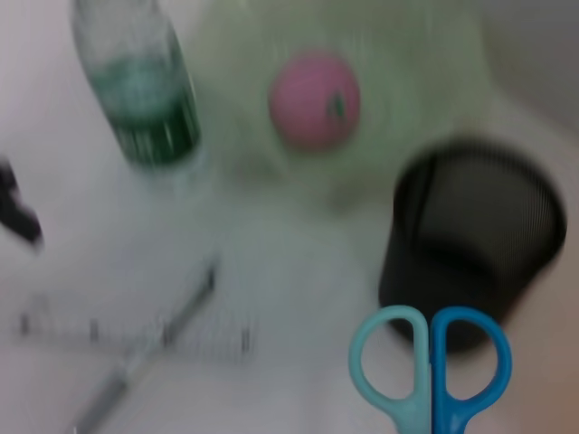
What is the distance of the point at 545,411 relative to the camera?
12.71 inches

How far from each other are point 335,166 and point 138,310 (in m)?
0.171

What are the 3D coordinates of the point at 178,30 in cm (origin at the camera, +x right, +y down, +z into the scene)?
(-10.5, -16.9, 49.4)

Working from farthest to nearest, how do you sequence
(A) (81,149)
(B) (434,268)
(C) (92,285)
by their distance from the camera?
1. (A) (81,149)
2. (C) (92,285)
3. (B) (434,268)

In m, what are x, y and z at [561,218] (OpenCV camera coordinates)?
(0.132, 0.000, 0.275)

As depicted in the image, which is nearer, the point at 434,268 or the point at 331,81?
the point at 434,268

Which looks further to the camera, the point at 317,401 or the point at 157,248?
the point at 157,248

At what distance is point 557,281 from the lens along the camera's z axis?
0.363m

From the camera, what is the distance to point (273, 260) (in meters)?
0.379

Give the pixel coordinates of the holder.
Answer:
(470, 245)

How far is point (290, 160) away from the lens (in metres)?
0.411

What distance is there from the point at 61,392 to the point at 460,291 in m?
0.246

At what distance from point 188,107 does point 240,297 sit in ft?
0.426

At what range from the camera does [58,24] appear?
19.76 inches

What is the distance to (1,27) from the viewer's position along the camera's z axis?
50.3 cm

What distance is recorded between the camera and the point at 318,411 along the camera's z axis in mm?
327

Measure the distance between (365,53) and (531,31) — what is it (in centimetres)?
12.8

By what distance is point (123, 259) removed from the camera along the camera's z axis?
383 millimetres
